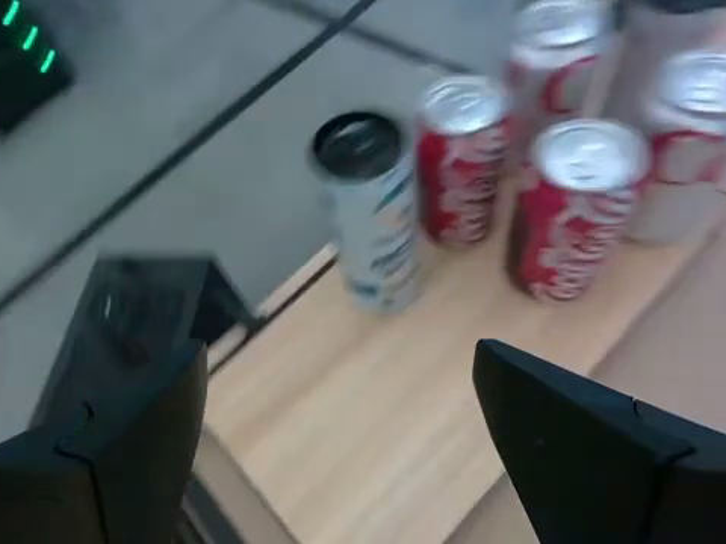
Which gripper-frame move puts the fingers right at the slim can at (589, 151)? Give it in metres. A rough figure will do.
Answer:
Right by 0.16 meters, up by 0.03 meters and forward by 0.19 meters.
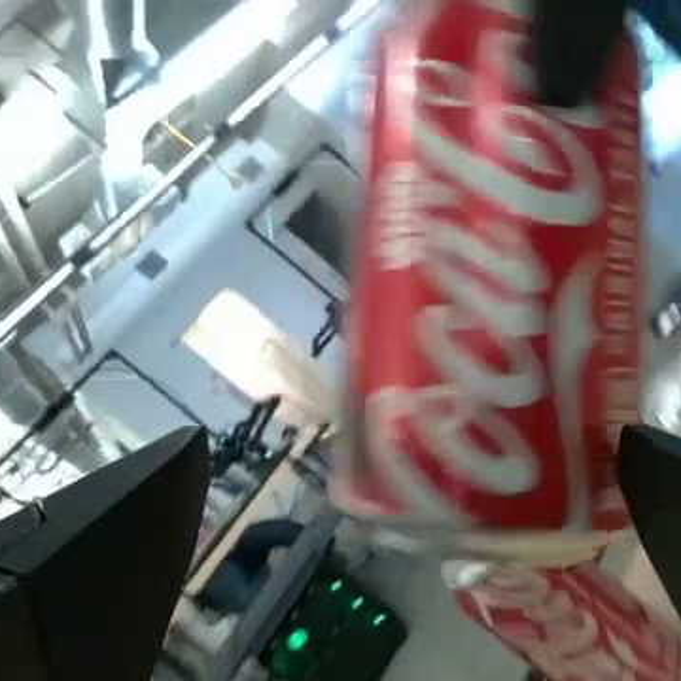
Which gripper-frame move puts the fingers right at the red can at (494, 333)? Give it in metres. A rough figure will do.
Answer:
Right by 0.01 meters, up by 0.02 meters and forward by 0.00 meters.
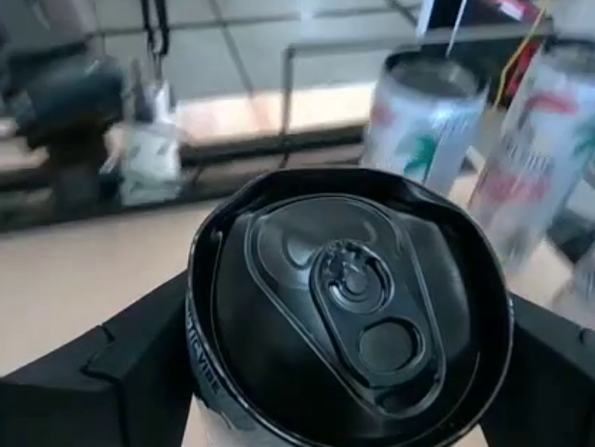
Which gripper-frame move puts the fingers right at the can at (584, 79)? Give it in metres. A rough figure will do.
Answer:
Right by 0.15 meters, up by 0.04 meters and forward by 0.16 meters.
